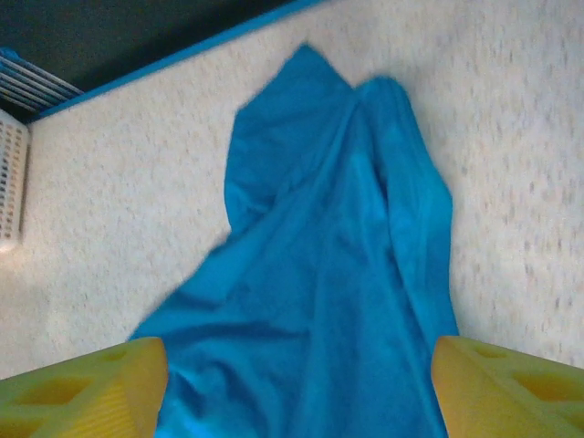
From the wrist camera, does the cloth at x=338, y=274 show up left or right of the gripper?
Right
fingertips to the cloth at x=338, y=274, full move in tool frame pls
34 mm to the right, 93 mm down, 173 mm forward
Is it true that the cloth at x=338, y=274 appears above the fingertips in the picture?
Yes
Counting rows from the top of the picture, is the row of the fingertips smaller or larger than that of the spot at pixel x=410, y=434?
Smaller
